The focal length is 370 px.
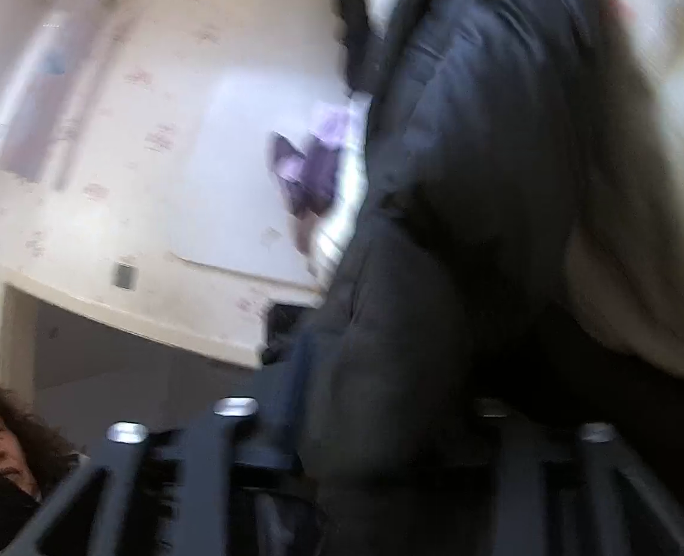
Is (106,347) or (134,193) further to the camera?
(106,347)

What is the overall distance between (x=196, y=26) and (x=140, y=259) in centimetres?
106.9

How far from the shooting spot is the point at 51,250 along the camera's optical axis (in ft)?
3.792

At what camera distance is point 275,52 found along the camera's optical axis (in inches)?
50.87

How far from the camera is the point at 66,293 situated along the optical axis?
3.756 ft

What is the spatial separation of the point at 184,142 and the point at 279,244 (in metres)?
0.551

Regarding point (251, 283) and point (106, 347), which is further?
point (106, 347)

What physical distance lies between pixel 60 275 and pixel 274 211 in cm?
91.6

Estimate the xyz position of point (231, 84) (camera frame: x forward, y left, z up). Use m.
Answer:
(1.271, 0.445, 0.751)

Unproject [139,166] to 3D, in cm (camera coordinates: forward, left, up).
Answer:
(121.3, 77.8, 40.7)

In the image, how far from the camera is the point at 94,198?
3.894 feet

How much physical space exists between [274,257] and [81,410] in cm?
157.8

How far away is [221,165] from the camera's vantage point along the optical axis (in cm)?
123.4

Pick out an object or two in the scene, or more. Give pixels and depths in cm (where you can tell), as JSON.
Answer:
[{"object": "doorway", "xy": [120, 363]}, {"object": "purple cloth", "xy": [311, 172], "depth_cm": 90.8}]

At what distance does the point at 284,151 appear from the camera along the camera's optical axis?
1021mm

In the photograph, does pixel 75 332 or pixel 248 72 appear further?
pixel 75 332

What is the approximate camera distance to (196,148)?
1236 millimetres

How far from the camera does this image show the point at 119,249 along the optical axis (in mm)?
1174
